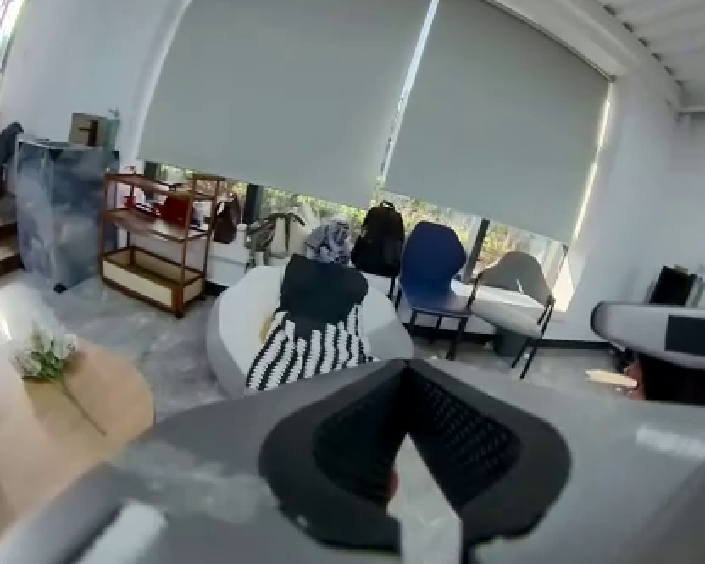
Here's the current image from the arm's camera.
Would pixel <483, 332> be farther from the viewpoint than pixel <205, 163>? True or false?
true
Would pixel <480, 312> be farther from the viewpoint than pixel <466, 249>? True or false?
false
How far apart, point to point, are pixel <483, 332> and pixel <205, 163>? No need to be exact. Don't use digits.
two hundred thirty-one centimetres
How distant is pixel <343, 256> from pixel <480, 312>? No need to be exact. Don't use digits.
eighty-nine centimetres
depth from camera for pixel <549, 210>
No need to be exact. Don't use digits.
one hundred fifty-seven centimetres
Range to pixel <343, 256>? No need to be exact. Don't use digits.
one hundred sixty centimetres
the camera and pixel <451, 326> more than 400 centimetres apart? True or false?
false
